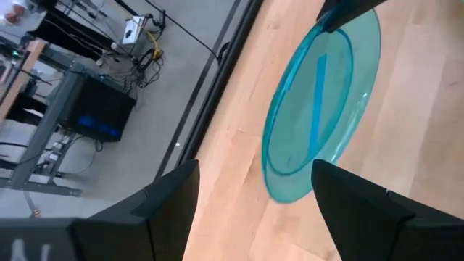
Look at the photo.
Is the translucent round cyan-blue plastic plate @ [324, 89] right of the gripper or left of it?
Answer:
right
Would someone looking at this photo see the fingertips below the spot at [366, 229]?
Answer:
no
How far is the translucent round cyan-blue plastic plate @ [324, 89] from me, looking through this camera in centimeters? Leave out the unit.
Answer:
18.1
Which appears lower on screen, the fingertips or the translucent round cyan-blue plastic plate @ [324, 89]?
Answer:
the fingertips
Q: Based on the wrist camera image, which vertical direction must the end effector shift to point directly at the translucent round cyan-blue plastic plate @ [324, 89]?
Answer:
up
